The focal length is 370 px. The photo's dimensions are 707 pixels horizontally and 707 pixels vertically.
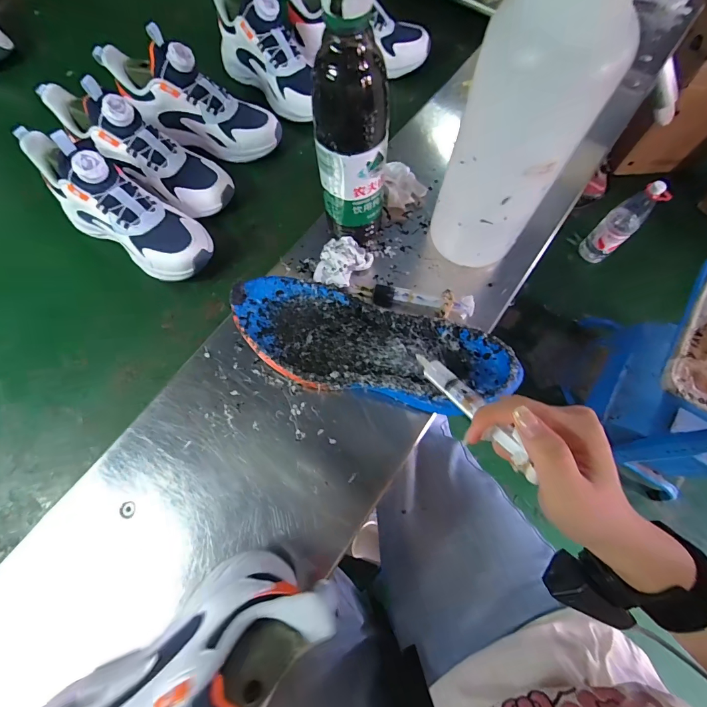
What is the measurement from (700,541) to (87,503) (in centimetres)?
167.7

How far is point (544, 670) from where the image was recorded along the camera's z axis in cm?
32.5

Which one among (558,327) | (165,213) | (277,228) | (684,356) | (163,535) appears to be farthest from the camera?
(558,327)

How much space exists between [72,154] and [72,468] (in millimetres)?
314

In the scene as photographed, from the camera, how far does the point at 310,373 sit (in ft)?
1.14

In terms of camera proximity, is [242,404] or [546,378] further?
[546,378]

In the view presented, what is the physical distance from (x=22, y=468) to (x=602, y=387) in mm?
1259

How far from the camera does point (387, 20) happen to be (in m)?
0.53

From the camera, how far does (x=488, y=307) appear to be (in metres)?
0.41

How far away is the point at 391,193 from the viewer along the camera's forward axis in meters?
0.43

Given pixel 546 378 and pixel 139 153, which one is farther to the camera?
pixel 546 378

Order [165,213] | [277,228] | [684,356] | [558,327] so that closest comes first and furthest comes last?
[165,213] → [277,228] → [684,356] → [558,327]

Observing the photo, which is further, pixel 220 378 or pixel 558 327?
pixel 558 327

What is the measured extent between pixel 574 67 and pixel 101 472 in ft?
1.57

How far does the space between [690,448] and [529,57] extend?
0.89 metres

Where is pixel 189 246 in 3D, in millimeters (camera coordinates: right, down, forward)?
(-185, -121, 420)

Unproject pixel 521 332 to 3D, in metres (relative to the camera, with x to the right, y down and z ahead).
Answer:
(0.662, -0.082, 1.457)

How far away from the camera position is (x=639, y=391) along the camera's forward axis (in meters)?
0.87

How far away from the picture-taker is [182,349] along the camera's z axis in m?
0.43

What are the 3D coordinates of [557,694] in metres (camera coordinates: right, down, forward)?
(0.152, 0.254, 0.277)

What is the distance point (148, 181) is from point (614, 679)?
71.8 cm

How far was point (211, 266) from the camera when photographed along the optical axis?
462mm

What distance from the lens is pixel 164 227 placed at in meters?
0.42
